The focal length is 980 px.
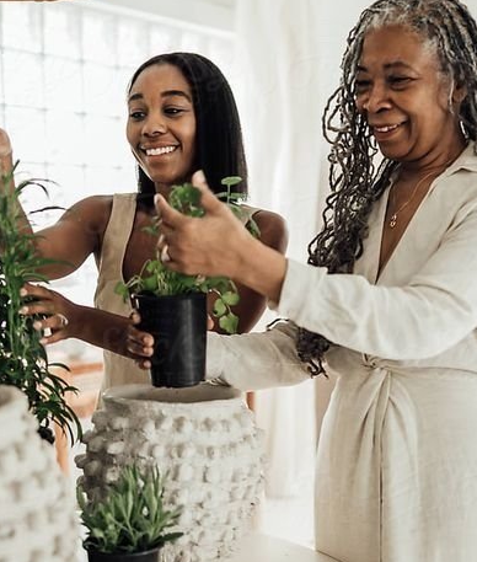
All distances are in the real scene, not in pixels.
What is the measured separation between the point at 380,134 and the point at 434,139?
79mm

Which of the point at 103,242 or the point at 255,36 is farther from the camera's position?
the point at 255,36

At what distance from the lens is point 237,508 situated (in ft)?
3.62

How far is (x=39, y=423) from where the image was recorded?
1085 mm

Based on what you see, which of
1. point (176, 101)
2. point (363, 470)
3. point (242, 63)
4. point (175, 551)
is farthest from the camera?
point (242, 63)

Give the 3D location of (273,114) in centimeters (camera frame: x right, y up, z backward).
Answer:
(14, 66, -390)

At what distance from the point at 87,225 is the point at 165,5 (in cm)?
210

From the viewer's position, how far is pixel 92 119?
358cm

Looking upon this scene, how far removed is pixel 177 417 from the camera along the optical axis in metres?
1.07

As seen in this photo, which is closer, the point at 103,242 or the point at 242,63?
the point at 103,242

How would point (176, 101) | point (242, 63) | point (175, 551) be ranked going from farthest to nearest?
1. point (242, 63)
2. point (176, 101)
3. point (175, 551)

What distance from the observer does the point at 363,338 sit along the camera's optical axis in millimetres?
1122

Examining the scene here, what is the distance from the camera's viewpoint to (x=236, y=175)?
167 cm

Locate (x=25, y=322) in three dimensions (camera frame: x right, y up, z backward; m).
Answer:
(-0.24, -0.05, -1.09)

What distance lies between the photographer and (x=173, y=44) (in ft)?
12.8

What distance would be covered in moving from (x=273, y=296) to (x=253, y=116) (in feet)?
9.38

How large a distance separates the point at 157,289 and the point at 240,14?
2.94 metres

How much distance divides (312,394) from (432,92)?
2.93 m

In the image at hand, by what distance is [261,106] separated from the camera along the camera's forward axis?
12.8 ft

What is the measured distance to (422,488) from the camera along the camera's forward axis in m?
1.28

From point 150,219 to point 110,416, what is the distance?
0.64 meters

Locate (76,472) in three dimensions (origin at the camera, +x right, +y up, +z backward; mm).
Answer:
(-482, -572, -2938)

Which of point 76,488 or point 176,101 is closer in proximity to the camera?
point 76,488
